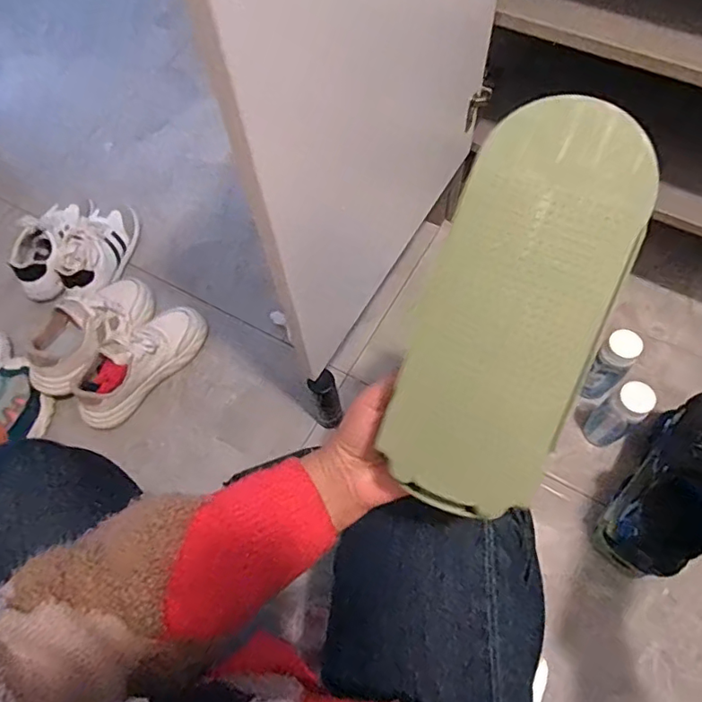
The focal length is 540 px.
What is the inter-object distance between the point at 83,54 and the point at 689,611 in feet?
5.46

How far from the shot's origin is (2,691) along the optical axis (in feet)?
0.84

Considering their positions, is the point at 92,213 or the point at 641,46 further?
the point at 92,213

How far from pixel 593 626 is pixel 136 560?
674 mm

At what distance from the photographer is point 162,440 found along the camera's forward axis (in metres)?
0.89

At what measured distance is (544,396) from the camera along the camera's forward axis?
0.979 feet

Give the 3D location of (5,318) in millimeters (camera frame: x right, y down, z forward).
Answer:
(-677, -63, 1061)

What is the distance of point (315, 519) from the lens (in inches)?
14.52

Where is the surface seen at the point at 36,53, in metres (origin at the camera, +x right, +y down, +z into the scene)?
(-0.799, -0.755, 1.370)

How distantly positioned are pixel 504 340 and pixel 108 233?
3.009 ft

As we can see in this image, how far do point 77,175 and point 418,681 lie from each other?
1283 mm

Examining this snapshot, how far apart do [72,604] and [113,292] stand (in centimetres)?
74.7

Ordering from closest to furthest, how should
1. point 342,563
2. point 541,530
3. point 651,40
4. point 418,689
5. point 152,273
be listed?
point 418,689 < point 342,563 < point 651,40 < point 541,530 < point 152,273

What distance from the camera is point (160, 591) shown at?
32.2cm

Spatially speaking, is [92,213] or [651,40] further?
[92,213]

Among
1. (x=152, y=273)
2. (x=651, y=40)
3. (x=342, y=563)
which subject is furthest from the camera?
(x=152, y=273)

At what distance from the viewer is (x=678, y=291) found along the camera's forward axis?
37.54 inches

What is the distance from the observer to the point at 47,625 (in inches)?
11.99

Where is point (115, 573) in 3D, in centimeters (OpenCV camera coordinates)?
(-14.0, 13.2, 32.1)

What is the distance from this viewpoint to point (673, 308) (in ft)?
3.07

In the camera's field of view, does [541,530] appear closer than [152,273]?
Yes

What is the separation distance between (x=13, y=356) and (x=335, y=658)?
799 millimetres

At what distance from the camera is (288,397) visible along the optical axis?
90.9 cm
